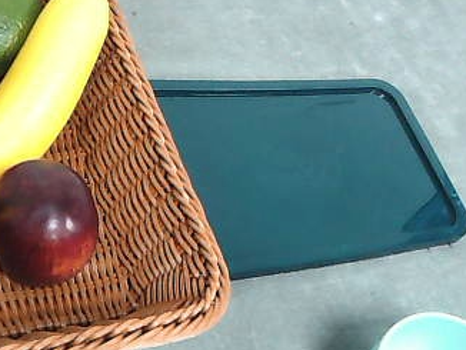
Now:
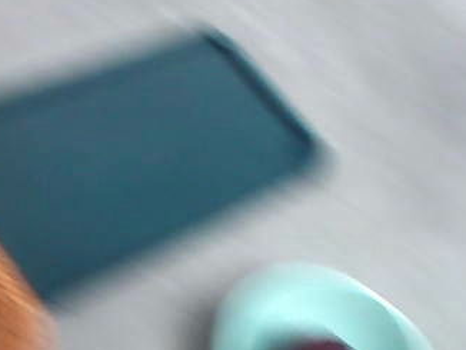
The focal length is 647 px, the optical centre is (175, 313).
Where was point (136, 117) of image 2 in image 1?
[311, 148]
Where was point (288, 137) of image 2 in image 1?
[436, 200]
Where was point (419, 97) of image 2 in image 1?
out of view
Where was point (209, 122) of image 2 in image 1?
[371, 168]
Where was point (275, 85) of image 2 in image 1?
[431, 152]
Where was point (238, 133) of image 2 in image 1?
[394, 185]
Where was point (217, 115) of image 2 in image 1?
[379, 164]
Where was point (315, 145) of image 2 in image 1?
[459, 213]
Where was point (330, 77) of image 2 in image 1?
out of view
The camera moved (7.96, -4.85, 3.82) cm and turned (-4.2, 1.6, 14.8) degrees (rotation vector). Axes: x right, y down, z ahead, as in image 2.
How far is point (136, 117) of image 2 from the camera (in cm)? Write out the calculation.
In image 1: (311, 148)
Lens distortion: small
Without the rotation = (311, 148) rotated by (4.2, -1.6, -14.8) degrees = (242, 70)
Parallax in x = 242 - 136 = 106 px
Pixels from centre = 242 - 175 = 67 px
Depth = (focal length * move right - pixels from centre * move ahead) / parallax = (647 * 7.96 - 67 * 3.82) / 106 = (5150.12 - 255.94) / 106 = 4894.18 / 106 = 46.2 cm
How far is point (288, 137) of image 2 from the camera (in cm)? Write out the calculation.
In image 1: (436, 200)
Lens distortion: small
Without the rotation = (436, 200) rotated by (4.2, -1.6, -14.8) degrees = (376, 91)
Parallax in x = 376 - 288 = 88 px
Pixels from centre = 376 - 175 = 201 px
Depth = (focal length * move right - pixels from centre * move ahead) / parallax = (647 * 7.96 - 201 * 3.82) / 88 = (5150.12 - 767.82) / 88 = 4382.3 / 88 = 49.8 cm
